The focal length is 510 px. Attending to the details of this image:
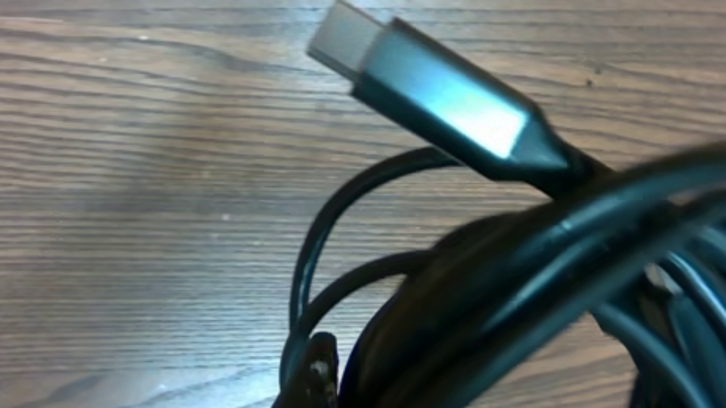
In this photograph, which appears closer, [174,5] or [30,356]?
[174,5]

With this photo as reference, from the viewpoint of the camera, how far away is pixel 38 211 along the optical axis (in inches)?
9.02

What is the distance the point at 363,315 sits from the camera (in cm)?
28.2

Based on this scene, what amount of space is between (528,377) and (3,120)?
29.9cm

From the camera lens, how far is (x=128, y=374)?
256 mm

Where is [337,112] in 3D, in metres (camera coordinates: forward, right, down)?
(0.244, -0.012, -0.044)

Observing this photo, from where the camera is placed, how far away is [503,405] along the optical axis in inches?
11.98

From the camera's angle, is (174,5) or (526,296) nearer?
(526,296)

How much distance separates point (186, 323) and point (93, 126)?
10.3 centimetres

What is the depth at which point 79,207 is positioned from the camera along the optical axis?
23.2cm

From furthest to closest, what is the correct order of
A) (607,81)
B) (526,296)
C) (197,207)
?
1. (607,81)
2. (197,207)
3. (526,296)

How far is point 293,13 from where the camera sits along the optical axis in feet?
0.75

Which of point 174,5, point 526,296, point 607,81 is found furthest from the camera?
point 607,81

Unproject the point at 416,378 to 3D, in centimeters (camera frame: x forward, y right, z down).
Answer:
(7.5, 0.8, 2.5)

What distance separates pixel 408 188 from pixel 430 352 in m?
0.19

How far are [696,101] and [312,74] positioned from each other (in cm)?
21.5

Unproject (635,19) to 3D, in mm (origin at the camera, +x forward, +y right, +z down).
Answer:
(262, 143, -97)

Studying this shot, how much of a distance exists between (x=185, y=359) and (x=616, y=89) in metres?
0.27

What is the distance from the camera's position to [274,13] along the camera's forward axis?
22.8 centimetres

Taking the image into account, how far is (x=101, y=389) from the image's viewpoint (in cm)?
25.5

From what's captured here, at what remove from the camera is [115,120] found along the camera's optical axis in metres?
0.23

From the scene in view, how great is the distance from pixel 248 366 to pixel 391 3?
0.636ft

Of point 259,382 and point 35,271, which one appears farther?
point 259,382
